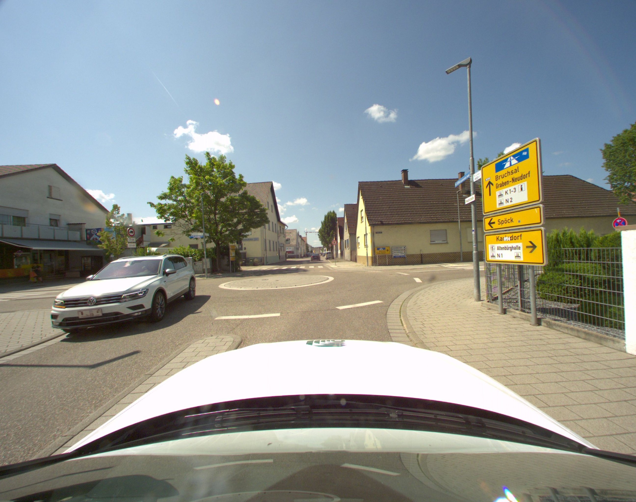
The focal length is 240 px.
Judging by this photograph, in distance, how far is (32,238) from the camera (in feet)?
61.9

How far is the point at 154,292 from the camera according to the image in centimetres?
572

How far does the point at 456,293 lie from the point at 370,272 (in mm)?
8588

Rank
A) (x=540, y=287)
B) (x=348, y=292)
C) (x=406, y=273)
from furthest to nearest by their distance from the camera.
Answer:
1. (x=406, y=273)
2. (x=348, y=292)
3. (x=540, y=287)

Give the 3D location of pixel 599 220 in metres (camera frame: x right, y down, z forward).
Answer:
(26.62, -2.76, 22.84)

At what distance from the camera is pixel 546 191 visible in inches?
981

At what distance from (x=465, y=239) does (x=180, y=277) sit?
23.2 m

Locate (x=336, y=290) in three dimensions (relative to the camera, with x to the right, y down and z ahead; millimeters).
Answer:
(541, 1538, 9071)

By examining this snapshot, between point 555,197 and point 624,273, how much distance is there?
29.5 metres

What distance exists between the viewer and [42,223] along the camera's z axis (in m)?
20.7

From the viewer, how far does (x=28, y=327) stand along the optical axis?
19.5ft

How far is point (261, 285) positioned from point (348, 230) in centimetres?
2819

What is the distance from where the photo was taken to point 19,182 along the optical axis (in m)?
19.1

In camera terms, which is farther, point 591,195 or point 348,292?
point 591,195

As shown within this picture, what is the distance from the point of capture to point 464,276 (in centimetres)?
1226

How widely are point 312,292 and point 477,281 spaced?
522 cm

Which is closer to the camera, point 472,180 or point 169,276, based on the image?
point 472,180

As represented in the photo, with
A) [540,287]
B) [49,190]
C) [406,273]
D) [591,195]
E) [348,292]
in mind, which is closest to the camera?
[540,287]

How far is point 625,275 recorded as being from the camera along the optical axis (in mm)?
3138

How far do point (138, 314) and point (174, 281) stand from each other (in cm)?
168

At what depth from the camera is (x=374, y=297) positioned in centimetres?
756

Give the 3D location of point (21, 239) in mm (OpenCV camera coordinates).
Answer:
(-23067, -747, 18237)

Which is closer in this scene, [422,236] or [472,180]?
[472,180]
